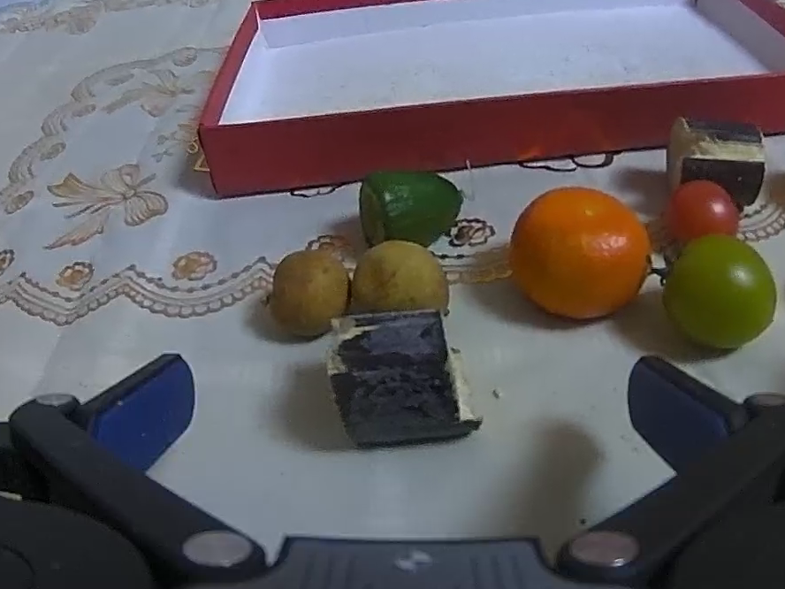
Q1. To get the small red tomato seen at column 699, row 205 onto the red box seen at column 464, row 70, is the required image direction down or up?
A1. up

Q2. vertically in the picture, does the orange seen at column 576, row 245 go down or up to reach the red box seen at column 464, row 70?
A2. up

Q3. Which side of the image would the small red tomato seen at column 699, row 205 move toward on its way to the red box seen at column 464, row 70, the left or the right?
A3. left

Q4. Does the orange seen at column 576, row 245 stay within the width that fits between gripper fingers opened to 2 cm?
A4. no

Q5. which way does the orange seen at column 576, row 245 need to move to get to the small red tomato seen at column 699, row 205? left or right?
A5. right

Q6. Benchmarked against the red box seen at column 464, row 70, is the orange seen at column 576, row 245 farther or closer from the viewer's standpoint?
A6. closer

